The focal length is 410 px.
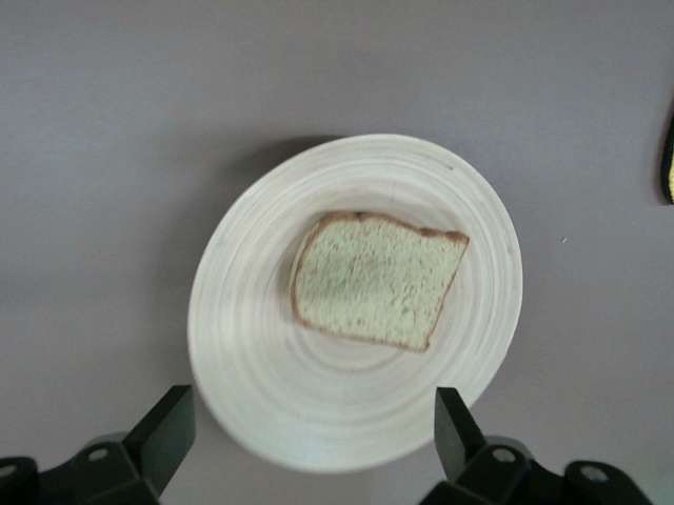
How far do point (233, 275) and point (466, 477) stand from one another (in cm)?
24.8

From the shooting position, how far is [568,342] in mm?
494

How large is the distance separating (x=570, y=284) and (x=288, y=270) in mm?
337

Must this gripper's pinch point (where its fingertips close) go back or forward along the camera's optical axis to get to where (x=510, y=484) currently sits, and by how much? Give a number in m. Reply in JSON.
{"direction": "back", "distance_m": 0.071}

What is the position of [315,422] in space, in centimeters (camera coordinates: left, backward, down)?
(2.3, -38.0, 15.4)

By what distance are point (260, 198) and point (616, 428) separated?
59.2 cm

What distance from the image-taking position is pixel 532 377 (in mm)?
488

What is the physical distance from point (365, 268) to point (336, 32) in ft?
0.63

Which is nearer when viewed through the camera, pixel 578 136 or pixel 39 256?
pixel 39 256

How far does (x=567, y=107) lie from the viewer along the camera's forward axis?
40.9 cm

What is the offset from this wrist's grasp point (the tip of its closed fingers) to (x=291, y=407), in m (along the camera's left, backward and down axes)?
(0.034, -0.206, 0.075)

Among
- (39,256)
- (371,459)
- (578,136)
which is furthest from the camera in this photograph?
(578,136)

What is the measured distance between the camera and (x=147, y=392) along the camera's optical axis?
1.129 feet

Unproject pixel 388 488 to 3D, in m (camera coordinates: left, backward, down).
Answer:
(-0.054, -0.462, 0.264)

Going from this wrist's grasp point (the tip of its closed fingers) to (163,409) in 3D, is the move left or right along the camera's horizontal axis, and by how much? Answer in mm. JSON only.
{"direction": "left", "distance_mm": 46}

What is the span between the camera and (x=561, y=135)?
41.5cm

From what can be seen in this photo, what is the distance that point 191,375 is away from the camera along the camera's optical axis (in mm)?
354

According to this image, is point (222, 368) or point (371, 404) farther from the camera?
point (371, 404)

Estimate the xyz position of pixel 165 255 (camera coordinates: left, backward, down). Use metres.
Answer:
(0.138, -0.322, -0.002)

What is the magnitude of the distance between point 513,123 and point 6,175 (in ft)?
1.37

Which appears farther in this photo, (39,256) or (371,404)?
(371,404)

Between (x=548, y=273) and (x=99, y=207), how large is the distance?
17.45 inches

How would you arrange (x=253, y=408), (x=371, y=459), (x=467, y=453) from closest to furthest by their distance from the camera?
(x=467, y=453) < (x=253, y=408) < (x=371, y=459)

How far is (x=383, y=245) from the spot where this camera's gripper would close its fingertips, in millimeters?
196

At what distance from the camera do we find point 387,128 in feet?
1.17

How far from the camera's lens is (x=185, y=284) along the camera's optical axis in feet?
1.09

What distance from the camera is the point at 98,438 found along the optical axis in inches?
13.32
